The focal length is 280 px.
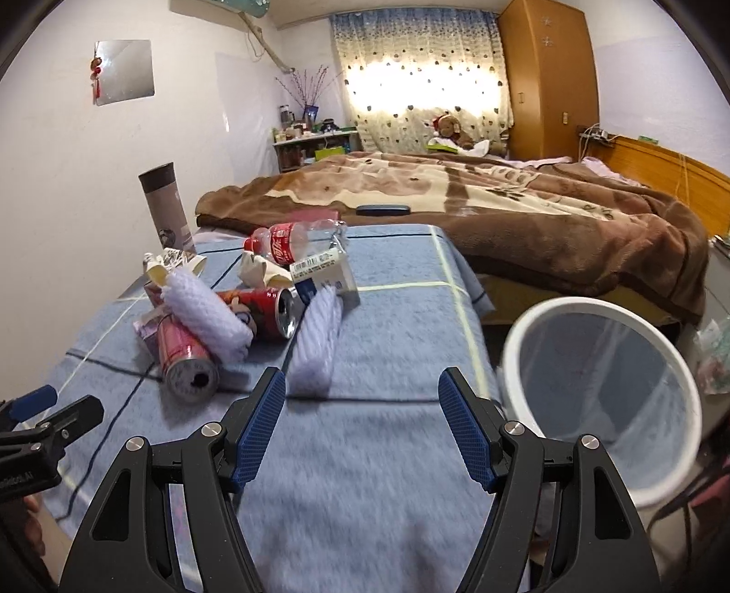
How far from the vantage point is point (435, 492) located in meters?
0.130

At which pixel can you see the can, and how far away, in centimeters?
(184, 356), 18.0 centimeters

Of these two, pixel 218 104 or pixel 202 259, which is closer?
pixel 202 259

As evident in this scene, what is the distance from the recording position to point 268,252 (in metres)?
0.367

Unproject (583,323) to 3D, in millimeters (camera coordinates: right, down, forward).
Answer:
(251, 29, 253)

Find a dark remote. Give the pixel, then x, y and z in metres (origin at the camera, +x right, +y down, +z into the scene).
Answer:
[383,209], at (0.048, -0.224, 0.709)

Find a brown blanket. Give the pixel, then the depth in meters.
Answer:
(526, 214), 0.584 meters

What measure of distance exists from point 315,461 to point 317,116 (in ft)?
9.233

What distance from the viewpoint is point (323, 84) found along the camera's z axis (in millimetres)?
2068

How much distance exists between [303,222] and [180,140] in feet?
4.678

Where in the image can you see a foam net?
(315, 342)

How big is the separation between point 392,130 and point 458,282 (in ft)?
8.049

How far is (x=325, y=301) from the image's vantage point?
0.830 feet

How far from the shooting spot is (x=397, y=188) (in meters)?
0.901

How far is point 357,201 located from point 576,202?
759 millimetres

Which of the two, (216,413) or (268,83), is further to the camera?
(268,83)

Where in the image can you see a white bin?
[600,397]

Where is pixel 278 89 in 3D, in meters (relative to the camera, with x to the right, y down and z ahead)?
(-0.787, -1.927, 2.021)

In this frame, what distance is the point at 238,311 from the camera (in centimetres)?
23.4

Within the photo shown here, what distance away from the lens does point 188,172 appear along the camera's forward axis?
1253 millimetres

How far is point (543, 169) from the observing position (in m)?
1.368

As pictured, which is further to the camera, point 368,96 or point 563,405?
point 368,96
